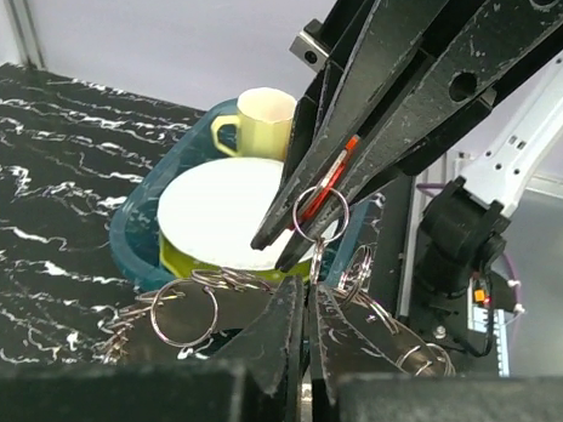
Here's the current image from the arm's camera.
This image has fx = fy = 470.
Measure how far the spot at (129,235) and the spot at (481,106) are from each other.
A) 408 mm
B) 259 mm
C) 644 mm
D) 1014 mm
A) 408 mm
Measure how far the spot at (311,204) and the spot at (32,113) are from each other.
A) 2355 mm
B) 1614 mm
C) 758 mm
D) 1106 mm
C) 758 mm
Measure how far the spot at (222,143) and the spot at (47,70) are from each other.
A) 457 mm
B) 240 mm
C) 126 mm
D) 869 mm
A) 457 mm
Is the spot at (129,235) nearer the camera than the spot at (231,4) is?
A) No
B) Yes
B) Yes
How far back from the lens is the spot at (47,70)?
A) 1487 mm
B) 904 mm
B) 904 mm
